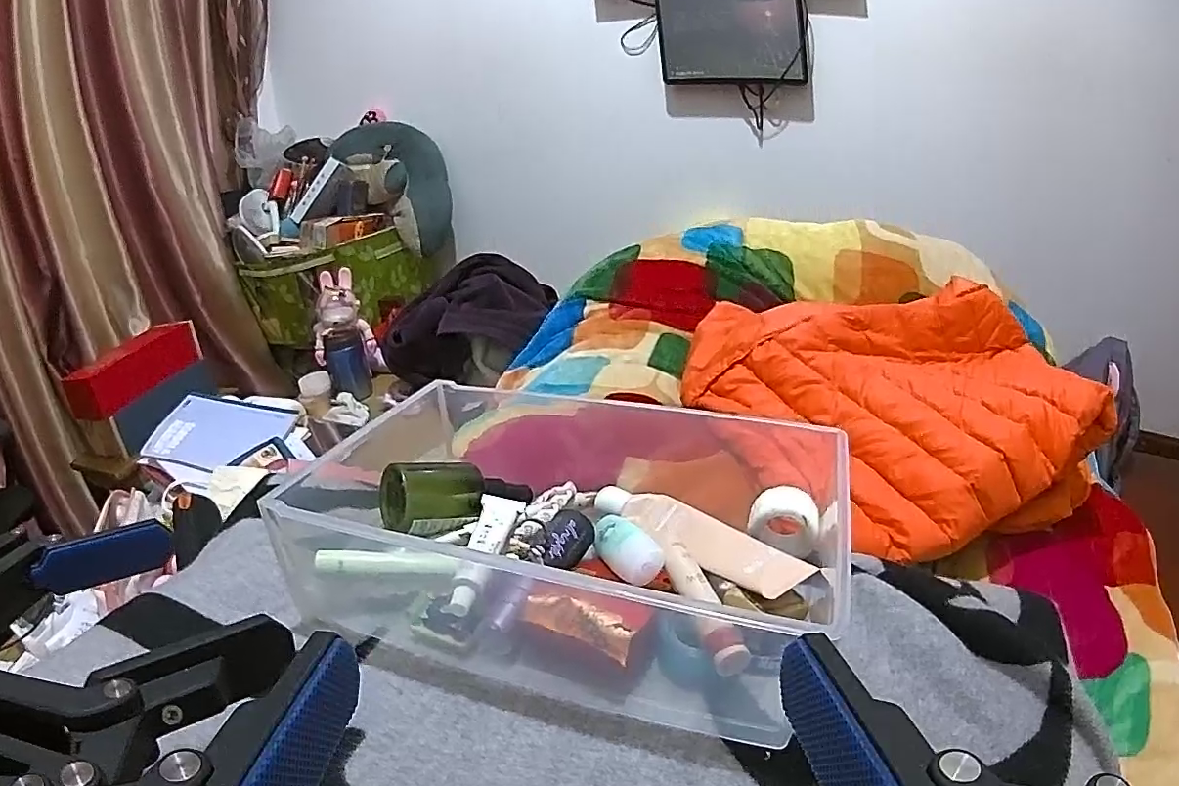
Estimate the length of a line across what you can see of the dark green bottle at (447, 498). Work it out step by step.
Physical size ~ 9.1 cm
Endpoints: (380, 498), (531, 498)
Size in the image = 531 - 380 = 151 px
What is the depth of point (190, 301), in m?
1.60
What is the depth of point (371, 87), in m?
1.70
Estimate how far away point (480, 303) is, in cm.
104.2
